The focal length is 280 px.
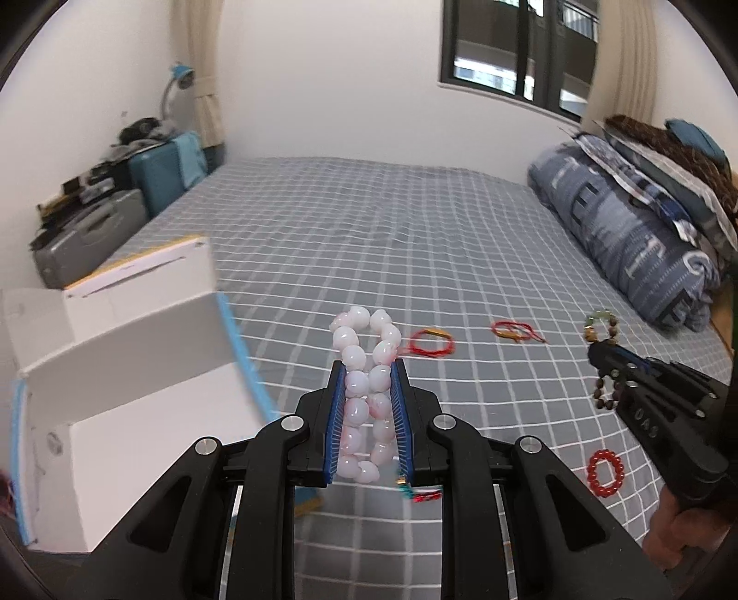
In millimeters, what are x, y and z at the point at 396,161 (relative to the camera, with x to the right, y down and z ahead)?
(125, -603, 1096)

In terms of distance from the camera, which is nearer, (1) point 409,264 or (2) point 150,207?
(1) point 409,264

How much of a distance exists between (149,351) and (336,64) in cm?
118.7

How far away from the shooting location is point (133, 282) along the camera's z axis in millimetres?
396

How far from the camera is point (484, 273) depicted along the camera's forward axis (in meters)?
0.599

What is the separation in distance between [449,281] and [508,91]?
1.052 metres

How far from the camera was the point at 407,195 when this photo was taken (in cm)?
91.9

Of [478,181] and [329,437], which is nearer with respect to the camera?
[329,437]

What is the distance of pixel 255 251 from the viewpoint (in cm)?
61.1

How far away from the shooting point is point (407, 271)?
1.903 feet

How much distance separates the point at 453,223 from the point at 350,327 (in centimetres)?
76.0

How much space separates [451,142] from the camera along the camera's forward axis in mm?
1015

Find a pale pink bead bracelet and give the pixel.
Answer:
(355, 356)

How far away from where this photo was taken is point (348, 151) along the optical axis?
3.574 feet

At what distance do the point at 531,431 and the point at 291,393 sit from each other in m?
0.311

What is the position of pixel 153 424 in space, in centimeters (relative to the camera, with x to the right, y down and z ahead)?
(-27.1, 15.3, 26.1)

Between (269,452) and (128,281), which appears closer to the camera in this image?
(269,452)

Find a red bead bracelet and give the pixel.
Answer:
(605, 473)

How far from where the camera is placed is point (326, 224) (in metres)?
0.739
